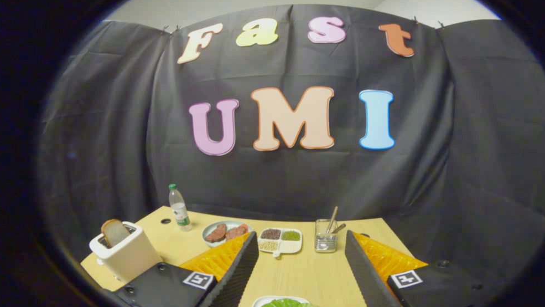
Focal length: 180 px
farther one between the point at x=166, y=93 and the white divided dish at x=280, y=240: the point at x=166, y=93
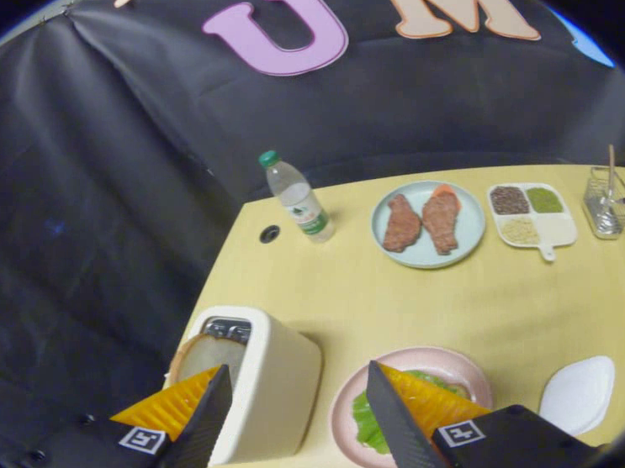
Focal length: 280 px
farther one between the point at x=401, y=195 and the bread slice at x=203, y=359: the point at x=401, y=195
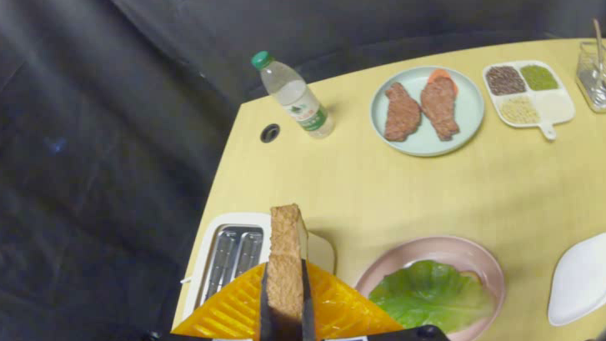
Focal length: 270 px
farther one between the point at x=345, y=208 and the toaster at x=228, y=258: the point at x=345, y=208
